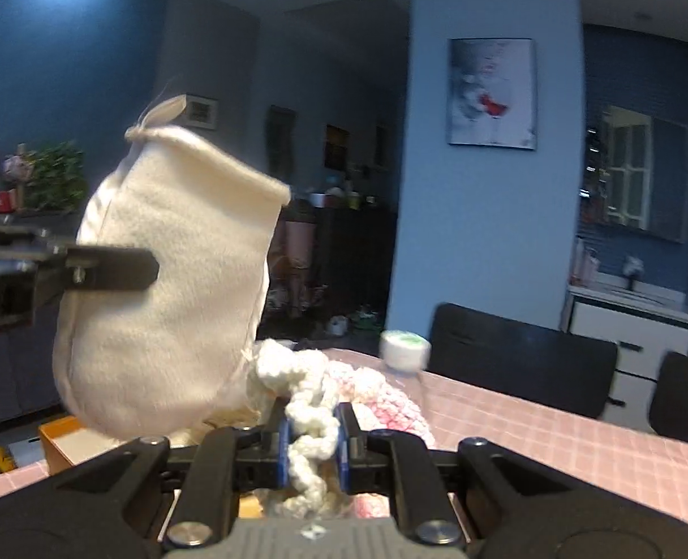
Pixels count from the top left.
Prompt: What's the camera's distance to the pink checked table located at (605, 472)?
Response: About 0.48 metres

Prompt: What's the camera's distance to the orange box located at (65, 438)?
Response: About 0.30 metres

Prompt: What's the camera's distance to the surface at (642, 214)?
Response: About 2.01 metres

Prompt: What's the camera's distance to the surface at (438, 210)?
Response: About 2.11 metres

